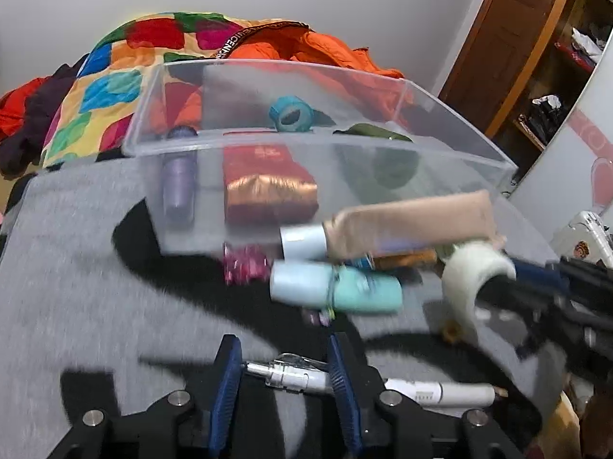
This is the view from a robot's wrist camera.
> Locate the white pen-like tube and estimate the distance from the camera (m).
[425, 392], 0.119 m
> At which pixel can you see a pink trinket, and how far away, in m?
[244, 265], 0.153 m
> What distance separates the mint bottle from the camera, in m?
0.146 m.
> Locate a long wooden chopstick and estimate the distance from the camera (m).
This image doesn't seem to have a long wooden chopstick in it.
